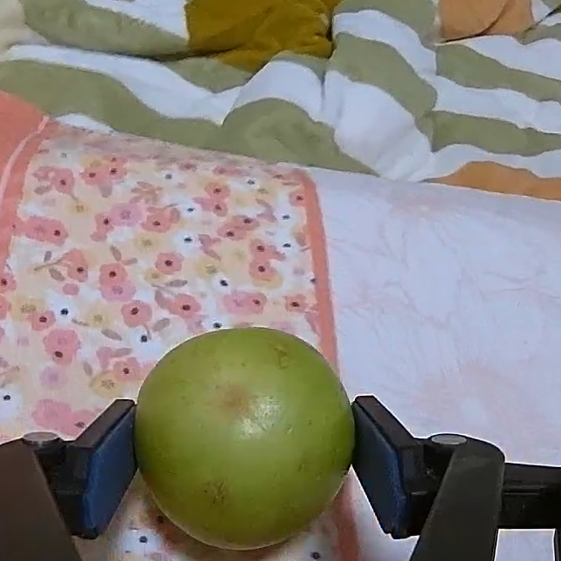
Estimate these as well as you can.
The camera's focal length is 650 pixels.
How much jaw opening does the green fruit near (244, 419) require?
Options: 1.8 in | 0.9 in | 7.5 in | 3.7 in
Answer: 1.8 in
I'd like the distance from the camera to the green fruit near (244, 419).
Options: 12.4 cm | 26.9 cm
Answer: 12.4 cm
